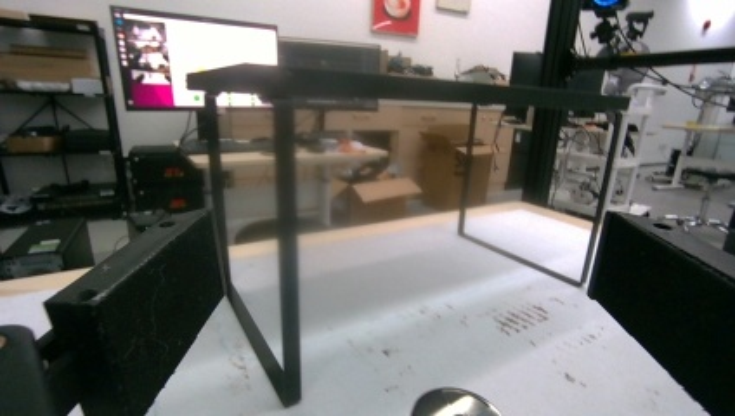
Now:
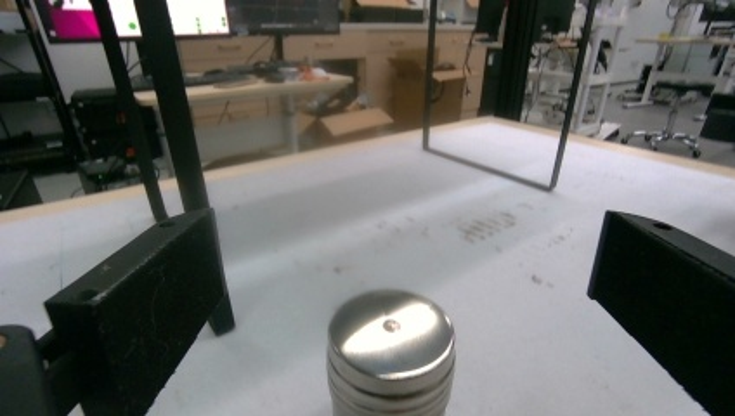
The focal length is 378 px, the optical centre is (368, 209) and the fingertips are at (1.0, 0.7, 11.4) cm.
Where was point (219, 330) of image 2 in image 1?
[288, 402]
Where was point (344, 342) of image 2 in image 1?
out of view
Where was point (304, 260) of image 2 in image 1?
[356, 340]
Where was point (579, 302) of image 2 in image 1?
[611, 404]
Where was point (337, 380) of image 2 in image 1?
out of view
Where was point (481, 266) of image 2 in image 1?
[517, 359]
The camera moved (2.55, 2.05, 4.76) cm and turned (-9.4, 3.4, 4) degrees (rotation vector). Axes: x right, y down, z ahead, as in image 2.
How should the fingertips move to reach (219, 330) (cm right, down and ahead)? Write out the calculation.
Same point in image 1: (288, 402)
Lens distortion: small
Corrected for the turn = (288, 402) rotated by (9.4, -3.4, -4) degrees = (281, 337)
Parallax in x = 281 − 219 = 62 px
Pixels from centre = 281 − 368 = -87 px
Depth = (focal length × move right − pixels from centre × move ahead) ÷ parallax = (378 × 2.55 − (-87) × 4.76) ÷ 62 = (963.9 − (-414.12)) ÷ 62 = 1378.02 ÷ 62 = 22.2 cm
Right of the camera = (x − centre x) × depth ÷ focal length = (219 − 368) × 22.2 ÷ 378 = -8.8 cm
Down from the camera = (y − centre y) × depth ÷ focal length = (330 − 209) × 22.2 ÷ 378 = 7.1 cm
Offset = (right, down, depth) − fingertips = (-8.8, 7.1, 22.2) − (1.0, 0.7, 11.4) = (-9.8, 6.4, 10.8) cm
Between the fingers? no
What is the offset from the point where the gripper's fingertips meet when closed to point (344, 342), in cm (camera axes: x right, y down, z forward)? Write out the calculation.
Same point in image 1: out of view, so can't triangulate
Depth ≈ 11.9 cm
Right of the camera = (x − centre x) × depth ÷ focal length = (344 − 368) × 11.9 ÷ 378 = -0.8 cm
Down from the camera = (y − centre y) × depth ÷ focal length = (342 − 209) × 11.9 ÷ 378 = 4.2 cm
Offset = (right, down, depth) − fingertips = (-0.8, 4.2, 11.9) − (1.0, 0.7, 11.4) = (-1.8, 3.5, 0.5) cm
Between the fingers? no
